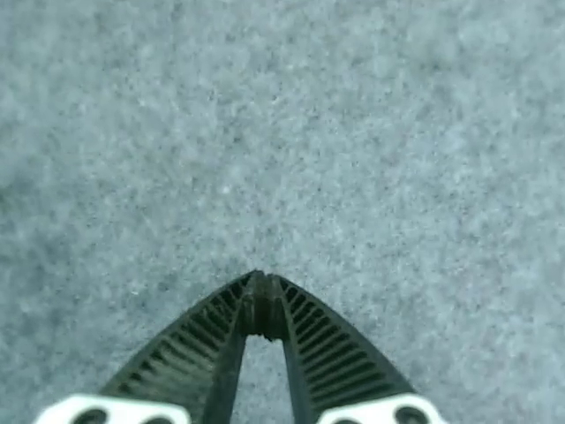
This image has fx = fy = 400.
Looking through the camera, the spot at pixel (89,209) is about 6 inches away.
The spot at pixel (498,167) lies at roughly 5 inches from the camera.
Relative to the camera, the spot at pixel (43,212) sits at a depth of 6 inches.
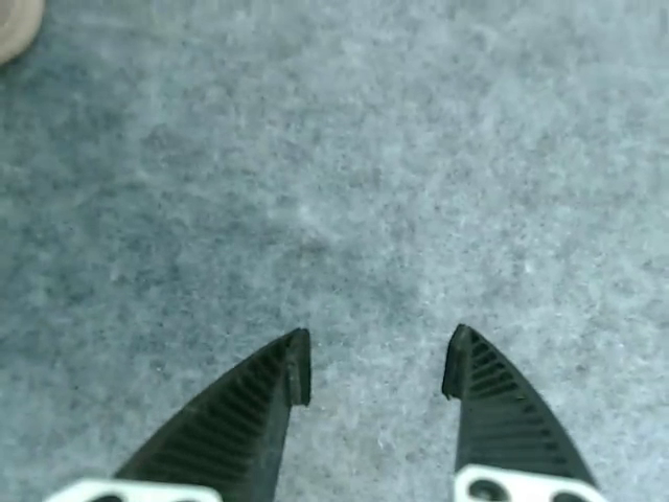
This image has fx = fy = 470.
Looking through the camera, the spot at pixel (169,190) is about 5 inches away.
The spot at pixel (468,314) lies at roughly 6 inches from the camera.
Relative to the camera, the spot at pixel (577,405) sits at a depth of 6 inches.
